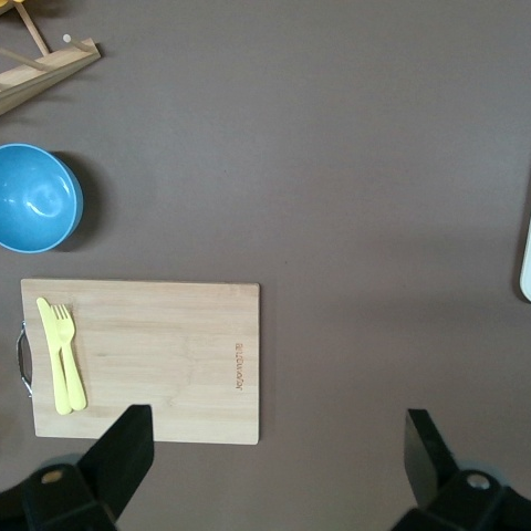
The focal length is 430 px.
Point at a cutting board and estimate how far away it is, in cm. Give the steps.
Location: (166, 345)
Endpoints: (33, 359), (258, 364)
Span in pixels = sqrt((258 - 33)^2 + (364 - 359)^2) = 225 px
True span ≈ 32.3 cm
Distance = focal length * true span / span in pixels = 430 * 32.3 / 225 = 61.7 cm
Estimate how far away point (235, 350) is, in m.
0.601
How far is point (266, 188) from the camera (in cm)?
57.6
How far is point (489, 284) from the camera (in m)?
0.596
